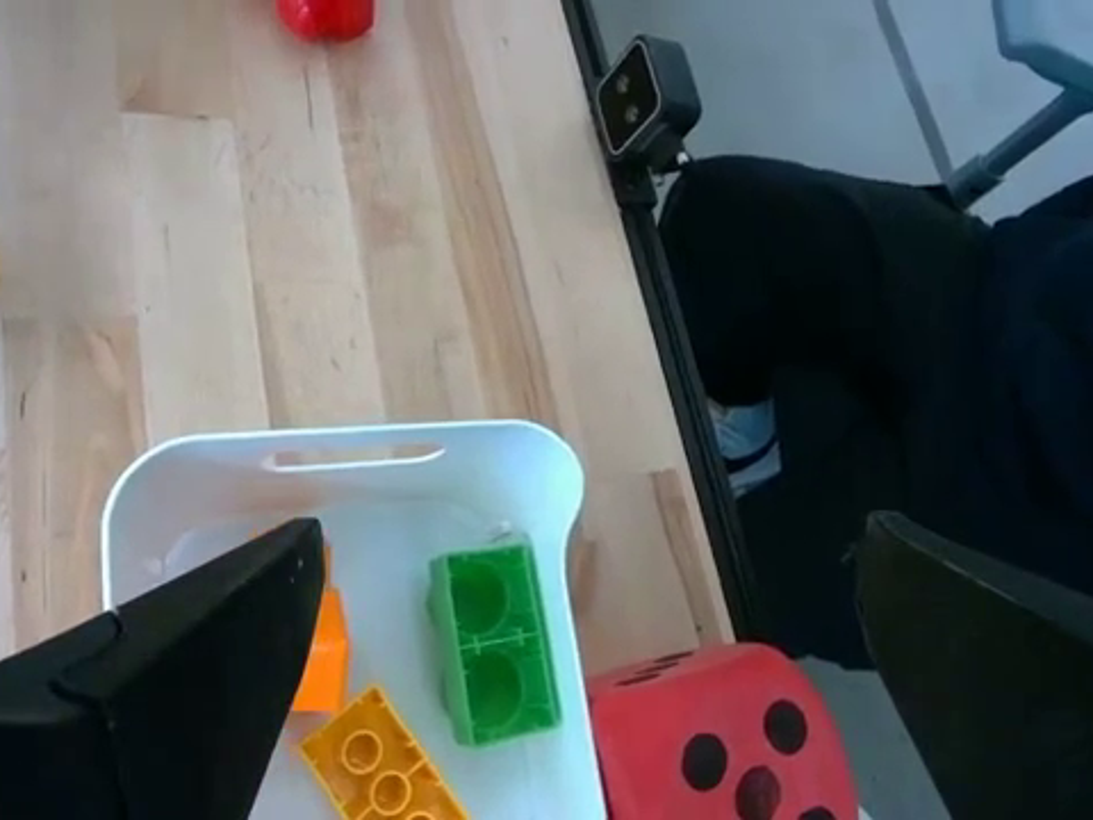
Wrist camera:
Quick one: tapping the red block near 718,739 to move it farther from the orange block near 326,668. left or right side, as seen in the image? Left
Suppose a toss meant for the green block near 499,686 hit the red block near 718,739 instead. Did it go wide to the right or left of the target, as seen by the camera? Right
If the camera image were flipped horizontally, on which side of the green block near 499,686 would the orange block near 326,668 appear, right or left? Right
